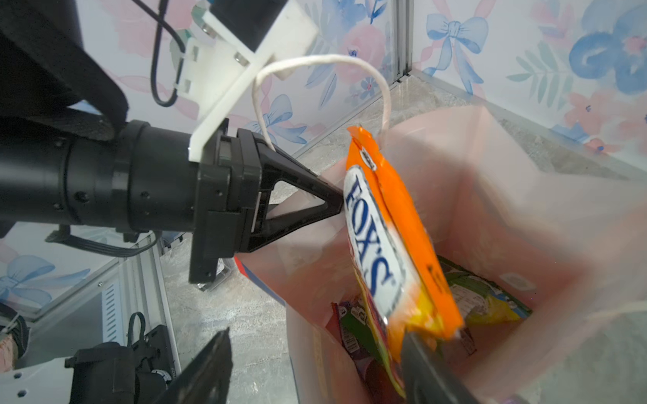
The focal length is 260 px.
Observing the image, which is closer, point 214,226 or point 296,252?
point 214,226

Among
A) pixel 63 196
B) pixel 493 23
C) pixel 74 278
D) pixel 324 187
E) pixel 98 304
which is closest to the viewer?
pixel 63 196

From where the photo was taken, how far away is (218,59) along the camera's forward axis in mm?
128

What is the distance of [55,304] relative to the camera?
0.537m

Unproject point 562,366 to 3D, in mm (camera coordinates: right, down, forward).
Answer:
(270, 174, 303)

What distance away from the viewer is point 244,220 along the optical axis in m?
0.141

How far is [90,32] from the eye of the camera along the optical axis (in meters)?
0.334

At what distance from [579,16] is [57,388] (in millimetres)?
772

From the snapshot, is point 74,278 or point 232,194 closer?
point 232,194

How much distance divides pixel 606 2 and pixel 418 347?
51.2 centimetres

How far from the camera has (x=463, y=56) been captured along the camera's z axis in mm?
547

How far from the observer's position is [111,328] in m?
0.471

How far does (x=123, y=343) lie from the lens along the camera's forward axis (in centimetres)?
44.8

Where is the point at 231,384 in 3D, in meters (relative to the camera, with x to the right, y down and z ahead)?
(-0.133, 0.247, 0.375)

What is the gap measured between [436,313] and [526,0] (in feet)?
1.765

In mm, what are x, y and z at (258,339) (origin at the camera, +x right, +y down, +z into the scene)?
(-101, 198, 399)

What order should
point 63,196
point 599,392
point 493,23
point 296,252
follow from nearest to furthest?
point 63,196 < point 296,252 < point 599,392 < point 493,23

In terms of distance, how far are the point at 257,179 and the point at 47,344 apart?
2.231 feet

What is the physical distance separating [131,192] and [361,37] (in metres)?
0.601

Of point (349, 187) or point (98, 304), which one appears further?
point (98, 304)

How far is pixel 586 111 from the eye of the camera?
42.5 cm

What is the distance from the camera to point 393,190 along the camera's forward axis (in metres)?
0.118

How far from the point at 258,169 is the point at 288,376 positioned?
338 millimetres
